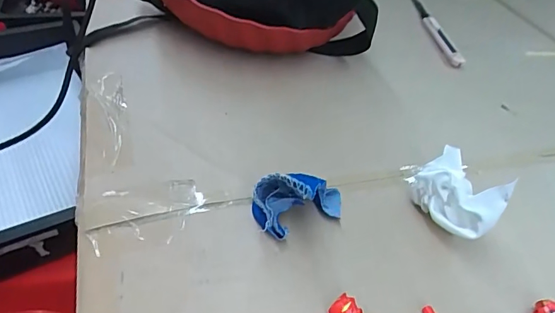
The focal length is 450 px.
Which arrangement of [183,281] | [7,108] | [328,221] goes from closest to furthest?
[183,281]
[328,221]
[7,108]

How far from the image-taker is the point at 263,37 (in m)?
0.436

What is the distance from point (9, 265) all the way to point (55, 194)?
5.51 inches

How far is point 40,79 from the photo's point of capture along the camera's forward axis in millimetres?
784

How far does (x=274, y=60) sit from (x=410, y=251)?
0.794ft

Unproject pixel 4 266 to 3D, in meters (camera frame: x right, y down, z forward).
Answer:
(-0.307, 0.124, 0.508)

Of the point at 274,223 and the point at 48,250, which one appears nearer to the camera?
the point at 274,223

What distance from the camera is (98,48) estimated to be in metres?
0.454

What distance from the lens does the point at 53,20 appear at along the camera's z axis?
753 mm

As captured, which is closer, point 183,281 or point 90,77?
point 183,281

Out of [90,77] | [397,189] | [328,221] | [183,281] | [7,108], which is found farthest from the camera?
[7,108]

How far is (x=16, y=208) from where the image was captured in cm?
62.0

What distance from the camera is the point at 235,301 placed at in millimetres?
270

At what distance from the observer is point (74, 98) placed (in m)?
0.671

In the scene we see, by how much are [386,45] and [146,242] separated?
31.7 centimetres

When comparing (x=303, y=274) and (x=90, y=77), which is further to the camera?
(x=90, y=77)

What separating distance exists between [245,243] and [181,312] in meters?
0.059

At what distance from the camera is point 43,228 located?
1.613 ft

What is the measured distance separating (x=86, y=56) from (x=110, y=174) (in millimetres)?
157

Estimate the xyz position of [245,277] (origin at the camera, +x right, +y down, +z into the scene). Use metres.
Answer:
(-0.020, 0.075, 0.280)

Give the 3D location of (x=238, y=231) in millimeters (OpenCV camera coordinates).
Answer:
(-27, 51, 305)

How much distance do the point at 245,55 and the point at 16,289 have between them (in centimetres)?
40.6

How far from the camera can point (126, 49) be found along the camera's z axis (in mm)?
464
